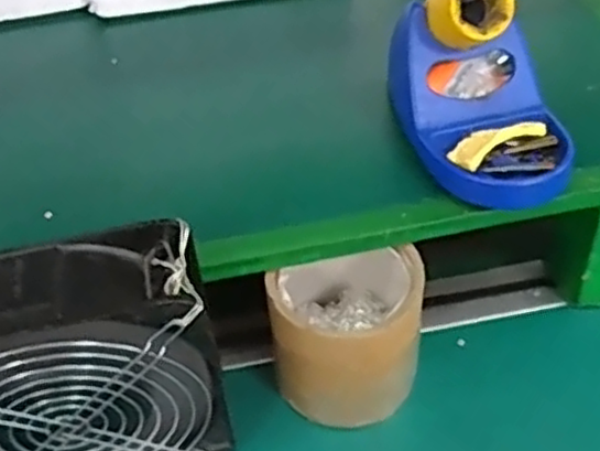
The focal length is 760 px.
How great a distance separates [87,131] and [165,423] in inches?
10.32

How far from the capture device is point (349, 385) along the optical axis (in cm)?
40.9

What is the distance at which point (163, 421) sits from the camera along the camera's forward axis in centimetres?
38.4

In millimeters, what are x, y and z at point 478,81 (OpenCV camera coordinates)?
(105, -86, 449)

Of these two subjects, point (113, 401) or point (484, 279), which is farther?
point (484, 279)

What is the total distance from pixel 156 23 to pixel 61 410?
0.323m

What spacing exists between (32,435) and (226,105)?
0.981 ft

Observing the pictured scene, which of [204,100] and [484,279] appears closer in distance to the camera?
[484,279]

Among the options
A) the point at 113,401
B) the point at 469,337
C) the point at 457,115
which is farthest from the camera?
the point at 469,337

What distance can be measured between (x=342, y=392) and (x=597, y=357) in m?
0.165

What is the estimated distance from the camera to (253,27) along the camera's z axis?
0.585 m

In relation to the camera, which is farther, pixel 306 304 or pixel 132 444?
pixel 306 304

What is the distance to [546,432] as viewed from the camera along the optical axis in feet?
1.428

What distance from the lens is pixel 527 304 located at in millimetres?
495

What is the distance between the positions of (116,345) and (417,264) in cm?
16.4

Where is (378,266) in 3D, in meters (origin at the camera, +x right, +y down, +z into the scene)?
(0.048, 0.025, 0.469)

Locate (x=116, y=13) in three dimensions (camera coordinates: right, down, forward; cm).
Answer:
(-13.8, -15.9, 56.0)

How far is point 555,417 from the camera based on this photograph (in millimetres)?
441

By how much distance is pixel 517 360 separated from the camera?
0.466 metres

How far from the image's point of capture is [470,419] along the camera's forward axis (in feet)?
1.444

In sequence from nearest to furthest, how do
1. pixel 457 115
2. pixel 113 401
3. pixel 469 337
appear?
pixel 113 401, pixel 457 115, pixel 469 337

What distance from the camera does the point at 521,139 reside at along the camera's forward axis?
0.416m

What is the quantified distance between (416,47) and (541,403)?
216 mm
